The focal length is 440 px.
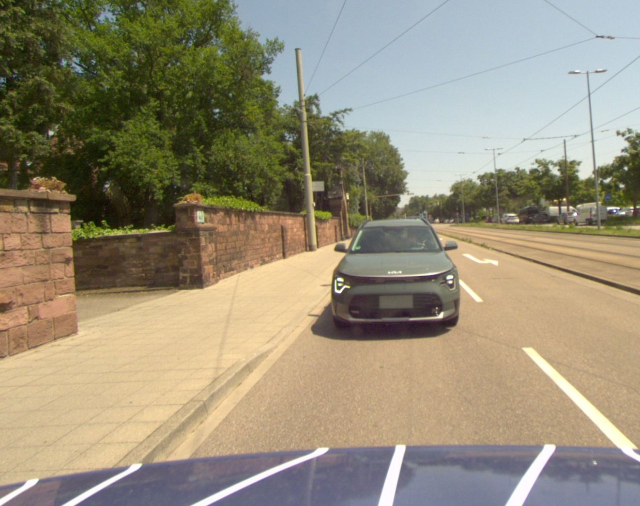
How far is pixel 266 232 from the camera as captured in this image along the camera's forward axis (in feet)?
55.8

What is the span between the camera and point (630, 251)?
46.7 ft

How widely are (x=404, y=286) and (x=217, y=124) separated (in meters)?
32.0

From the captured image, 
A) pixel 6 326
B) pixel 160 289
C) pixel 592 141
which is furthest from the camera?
pixel 592 141

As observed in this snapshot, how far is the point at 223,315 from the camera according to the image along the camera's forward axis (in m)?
8.62

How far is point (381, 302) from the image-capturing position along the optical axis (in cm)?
553

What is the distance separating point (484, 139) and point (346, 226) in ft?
64.5

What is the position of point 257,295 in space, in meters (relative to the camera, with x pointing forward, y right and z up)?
(10.82, -1.30, -0.96)

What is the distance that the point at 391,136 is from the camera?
77.6 m

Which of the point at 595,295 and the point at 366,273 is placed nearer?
the point at 366,273

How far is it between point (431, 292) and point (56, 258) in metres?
5.05

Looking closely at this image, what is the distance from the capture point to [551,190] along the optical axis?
5572 centimetres

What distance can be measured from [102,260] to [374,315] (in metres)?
8.91

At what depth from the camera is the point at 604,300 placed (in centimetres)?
766

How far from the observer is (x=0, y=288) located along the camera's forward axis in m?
5.94

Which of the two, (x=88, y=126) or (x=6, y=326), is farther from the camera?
(x=88, y=126)

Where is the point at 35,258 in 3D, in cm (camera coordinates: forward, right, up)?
(642, -350, -3)

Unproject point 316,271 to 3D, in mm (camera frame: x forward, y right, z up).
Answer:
(14510, 47, -556)

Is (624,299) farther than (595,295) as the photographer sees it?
No

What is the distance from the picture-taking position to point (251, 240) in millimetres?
15398

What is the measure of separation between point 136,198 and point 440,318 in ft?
138

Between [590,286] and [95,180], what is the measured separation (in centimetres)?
3530

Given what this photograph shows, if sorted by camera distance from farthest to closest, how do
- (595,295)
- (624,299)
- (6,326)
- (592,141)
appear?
(592,141)
(595,295)
(624,299)
(6,326)
